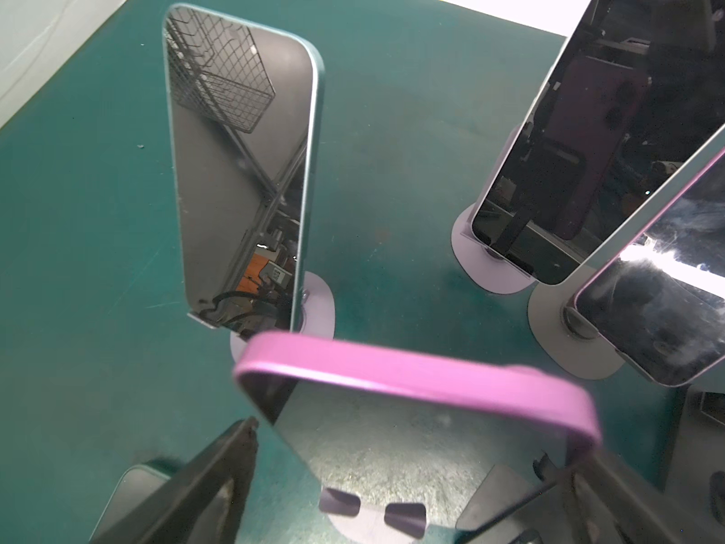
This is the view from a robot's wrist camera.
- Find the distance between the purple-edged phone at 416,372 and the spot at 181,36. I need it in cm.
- 15.7 cm
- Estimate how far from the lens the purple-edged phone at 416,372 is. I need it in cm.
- 5.3 cm
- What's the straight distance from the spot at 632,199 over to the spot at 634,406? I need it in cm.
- 16.1 cm
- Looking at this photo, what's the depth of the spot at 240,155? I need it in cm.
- 14.4 cm
